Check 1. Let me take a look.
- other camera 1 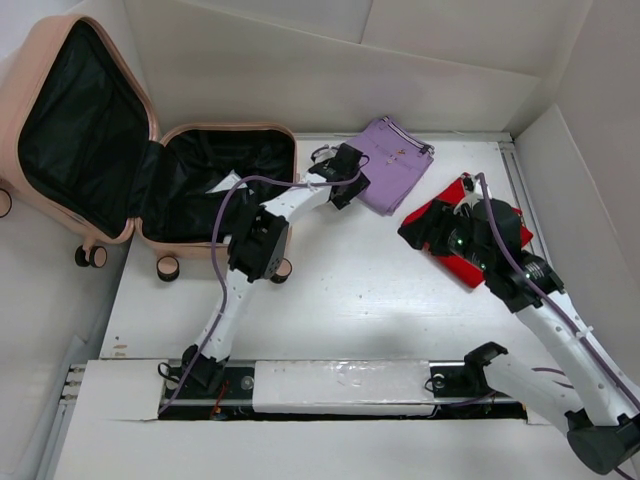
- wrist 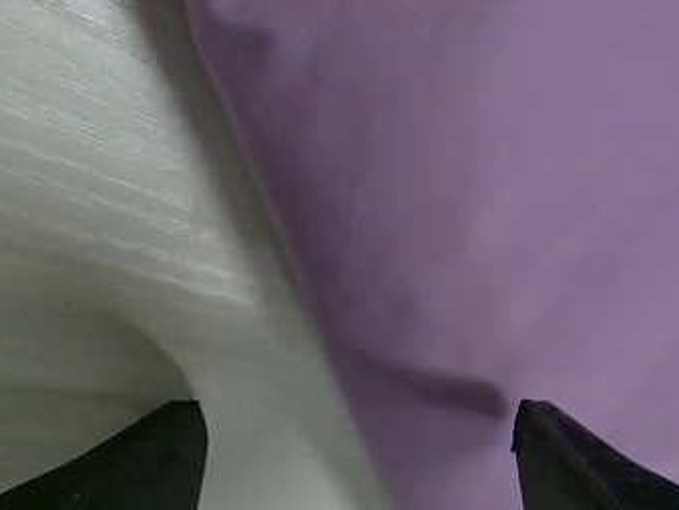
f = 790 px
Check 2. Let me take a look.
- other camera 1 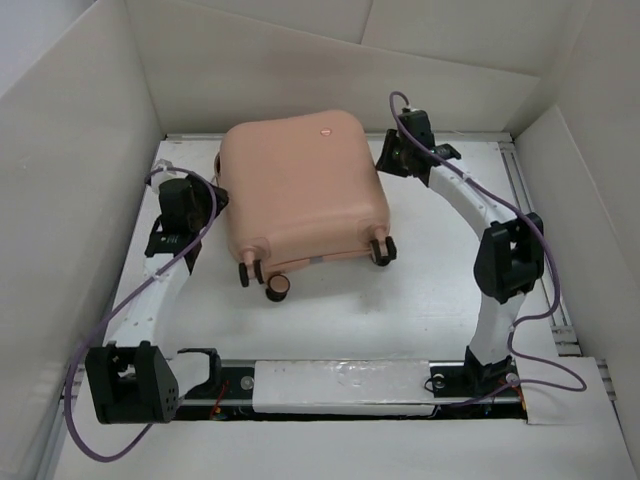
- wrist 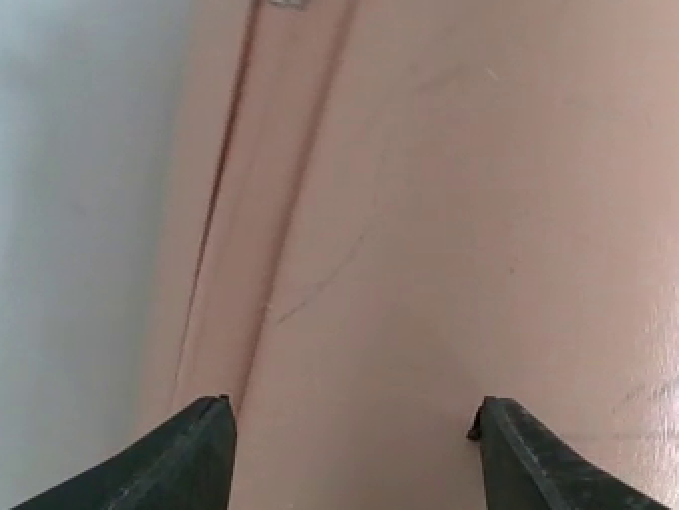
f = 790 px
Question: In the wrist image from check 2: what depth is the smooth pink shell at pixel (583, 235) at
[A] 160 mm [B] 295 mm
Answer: A

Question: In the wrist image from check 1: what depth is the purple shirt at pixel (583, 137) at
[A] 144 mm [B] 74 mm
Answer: A

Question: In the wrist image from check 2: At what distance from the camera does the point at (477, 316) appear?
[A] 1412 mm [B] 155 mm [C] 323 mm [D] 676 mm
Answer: B

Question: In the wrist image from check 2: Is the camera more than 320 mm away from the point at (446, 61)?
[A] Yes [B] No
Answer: B

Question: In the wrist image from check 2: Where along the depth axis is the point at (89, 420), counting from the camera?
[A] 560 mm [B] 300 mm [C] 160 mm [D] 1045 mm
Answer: B

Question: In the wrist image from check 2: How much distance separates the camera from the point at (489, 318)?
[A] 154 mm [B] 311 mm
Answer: A

